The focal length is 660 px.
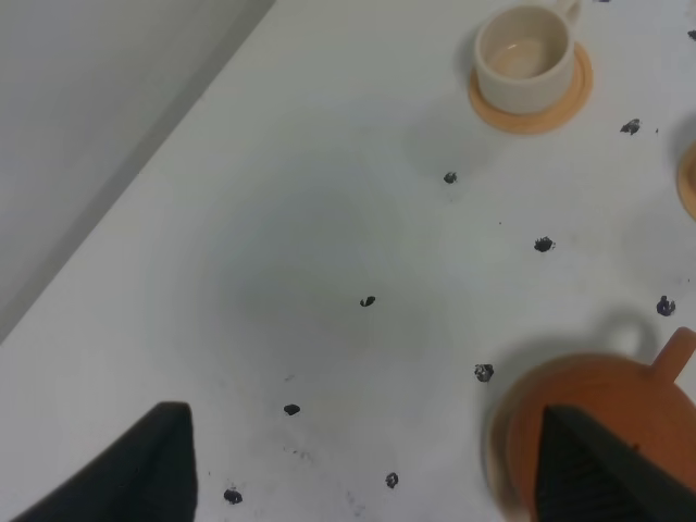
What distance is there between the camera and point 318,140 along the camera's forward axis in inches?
19.00

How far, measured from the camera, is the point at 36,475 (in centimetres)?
45.9

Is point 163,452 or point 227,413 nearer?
point 163,452

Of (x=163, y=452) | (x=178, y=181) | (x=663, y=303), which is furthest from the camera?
(x=178, y=181)

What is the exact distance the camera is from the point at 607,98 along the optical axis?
1.370ft

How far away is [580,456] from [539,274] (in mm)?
304

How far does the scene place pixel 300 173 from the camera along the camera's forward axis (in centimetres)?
47.8

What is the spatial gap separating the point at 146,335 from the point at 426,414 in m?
0.211

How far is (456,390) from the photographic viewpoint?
385 millimetres

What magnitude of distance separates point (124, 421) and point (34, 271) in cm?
15.6

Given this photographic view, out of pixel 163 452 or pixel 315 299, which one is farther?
pixel 315 299

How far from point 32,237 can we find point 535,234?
1.212ft

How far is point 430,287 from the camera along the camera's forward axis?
0.414 m

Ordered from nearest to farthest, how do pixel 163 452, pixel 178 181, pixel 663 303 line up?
pixel 163 452
pixel 663 303
pixel 178 181

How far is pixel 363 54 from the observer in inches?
19.52

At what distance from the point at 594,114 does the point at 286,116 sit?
0.217 m

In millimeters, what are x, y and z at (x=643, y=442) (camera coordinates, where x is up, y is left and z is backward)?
(-81, -131, -293)

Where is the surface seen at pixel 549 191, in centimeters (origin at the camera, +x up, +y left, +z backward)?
(4.0, -12.7, -40.9)

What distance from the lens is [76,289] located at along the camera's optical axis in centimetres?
51.0

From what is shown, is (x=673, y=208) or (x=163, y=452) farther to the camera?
(x=673, y=208)

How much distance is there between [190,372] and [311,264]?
110 mm

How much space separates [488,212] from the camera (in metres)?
0.418

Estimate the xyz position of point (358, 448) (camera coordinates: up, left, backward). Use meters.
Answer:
(-0.113, -0.008, -0.392)
